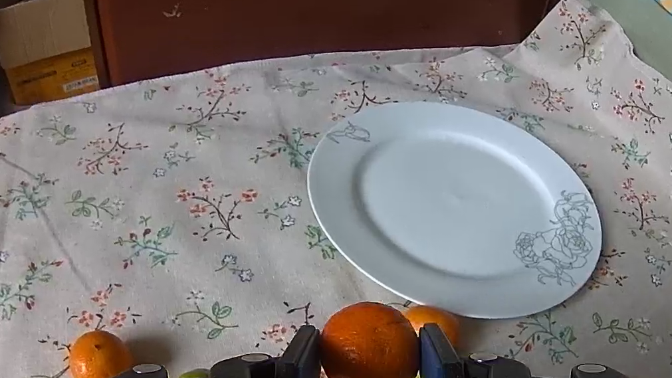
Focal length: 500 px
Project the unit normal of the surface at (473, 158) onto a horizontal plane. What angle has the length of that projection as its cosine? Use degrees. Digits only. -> 90
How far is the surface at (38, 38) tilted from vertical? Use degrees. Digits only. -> 8
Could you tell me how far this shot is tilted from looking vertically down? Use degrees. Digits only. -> 46
